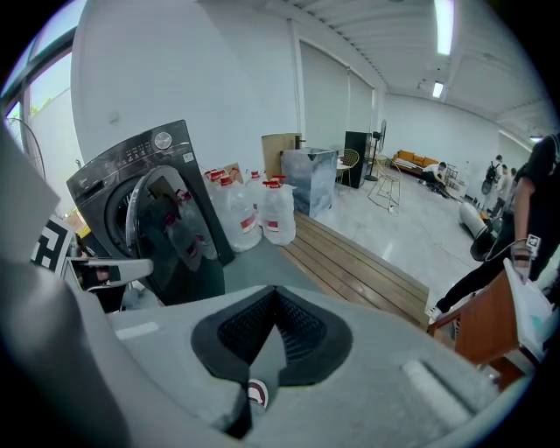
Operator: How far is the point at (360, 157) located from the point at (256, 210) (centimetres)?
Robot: The distance is about 220.3 centimetres.
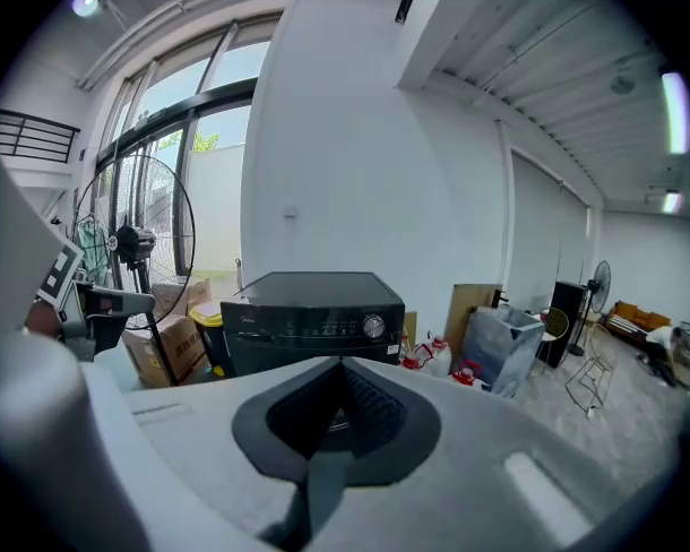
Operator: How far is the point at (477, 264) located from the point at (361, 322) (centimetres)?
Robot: The distance is about 141.6 centimetres.
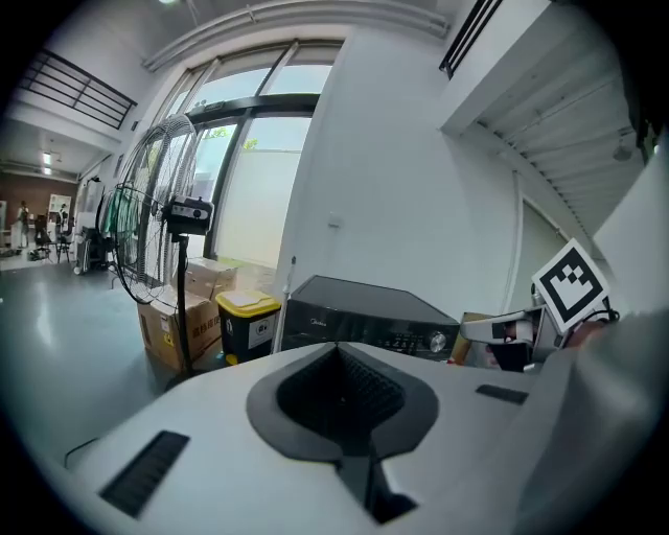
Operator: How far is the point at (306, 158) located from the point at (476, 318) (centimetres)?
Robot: The distance is about 209.8 centimetres.
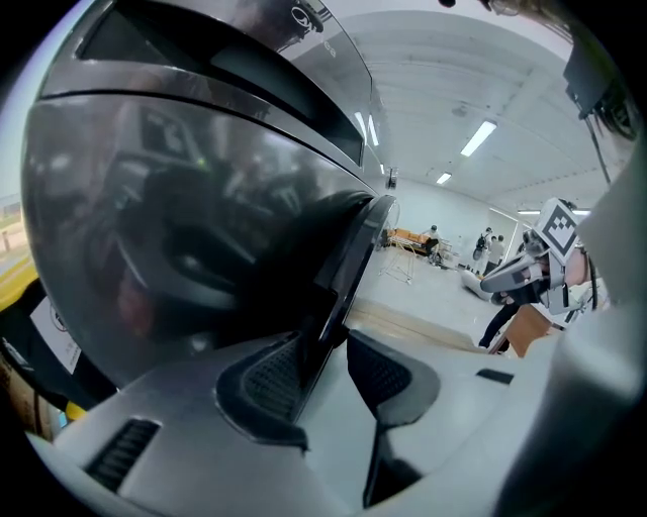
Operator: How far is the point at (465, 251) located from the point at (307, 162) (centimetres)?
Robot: The distance is about 664.5 centimetres.
